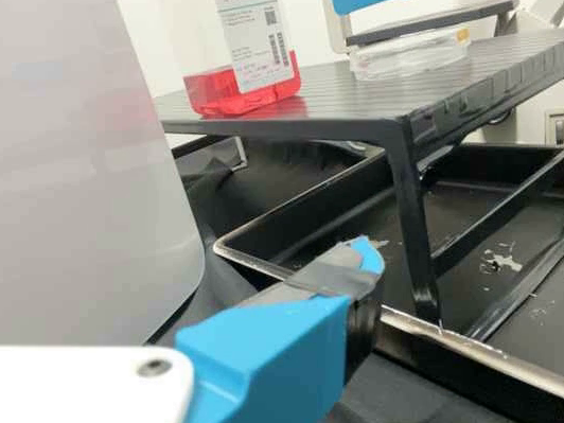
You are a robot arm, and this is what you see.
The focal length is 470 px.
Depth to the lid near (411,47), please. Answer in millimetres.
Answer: 332 millimetres
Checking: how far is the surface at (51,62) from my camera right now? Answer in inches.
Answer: 12.6 inches
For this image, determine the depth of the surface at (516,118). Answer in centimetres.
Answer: 54.2 centimetres
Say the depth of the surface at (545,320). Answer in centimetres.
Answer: 29.1 centimetres
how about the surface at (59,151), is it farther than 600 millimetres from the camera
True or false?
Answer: false
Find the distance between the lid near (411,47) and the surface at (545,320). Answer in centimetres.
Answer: 20.0 centimetres
